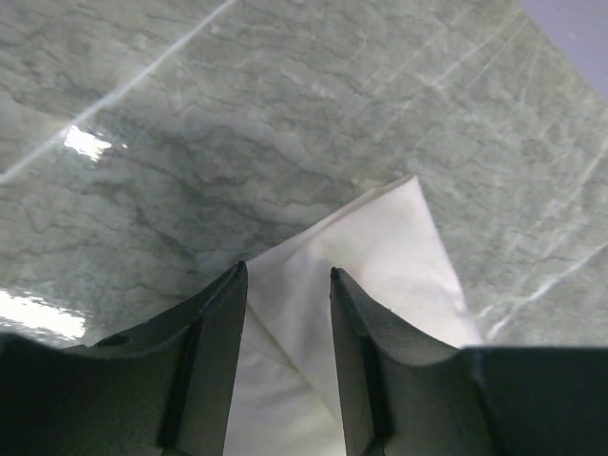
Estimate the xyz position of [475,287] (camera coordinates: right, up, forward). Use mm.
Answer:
(96, -32, 206)

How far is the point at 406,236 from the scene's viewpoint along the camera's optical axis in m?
0.182

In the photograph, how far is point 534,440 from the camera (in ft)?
0.094

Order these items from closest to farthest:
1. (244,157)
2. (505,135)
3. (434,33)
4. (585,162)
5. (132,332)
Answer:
(132,332) → (244,157) → (434,33) → (505,135) → (585,162)

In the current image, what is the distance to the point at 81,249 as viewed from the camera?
13.1 cm

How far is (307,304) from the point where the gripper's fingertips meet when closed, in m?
0.026

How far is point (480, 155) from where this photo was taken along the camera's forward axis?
0.634 ft

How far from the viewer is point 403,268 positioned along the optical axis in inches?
7.23

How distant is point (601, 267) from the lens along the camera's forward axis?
247 mm

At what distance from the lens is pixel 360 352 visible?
0.073m

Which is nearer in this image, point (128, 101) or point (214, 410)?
point (214, 410)

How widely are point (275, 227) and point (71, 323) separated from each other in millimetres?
84

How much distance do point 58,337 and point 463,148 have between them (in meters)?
0.196

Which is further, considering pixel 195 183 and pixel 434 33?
pixel 434 33

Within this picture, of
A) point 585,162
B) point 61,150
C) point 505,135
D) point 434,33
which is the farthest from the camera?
point 585,162

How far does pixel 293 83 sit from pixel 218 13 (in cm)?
3.7

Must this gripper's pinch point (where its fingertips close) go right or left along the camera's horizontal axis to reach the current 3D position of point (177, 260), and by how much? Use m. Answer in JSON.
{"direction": "left", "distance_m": 0.043}

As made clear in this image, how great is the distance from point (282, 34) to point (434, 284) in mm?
137

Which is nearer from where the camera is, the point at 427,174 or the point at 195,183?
the point at 195,183

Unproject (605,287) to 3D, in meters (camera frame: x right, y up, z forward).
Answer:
(0.208, -0.039, 0.252)

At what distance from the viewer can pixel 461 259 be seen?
19.9 centimetres

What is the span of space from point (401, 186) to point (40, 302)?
15.5cm

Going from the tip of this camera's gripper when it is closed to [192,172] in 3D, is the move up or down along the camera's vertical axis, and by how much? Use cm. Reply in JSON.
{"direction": "up", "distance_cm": 4.0}

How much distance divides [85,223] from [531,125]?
0.223 metres

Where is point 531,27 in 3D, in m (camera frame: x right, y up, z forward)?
(0.121, 0.107, 0.194)

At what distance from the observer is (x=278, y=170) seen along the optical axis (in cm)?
15.4

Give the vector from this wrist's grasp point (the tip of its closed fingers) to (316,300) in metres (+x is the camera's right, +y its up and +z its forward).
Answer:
(0.012, -0.014, 0.020)
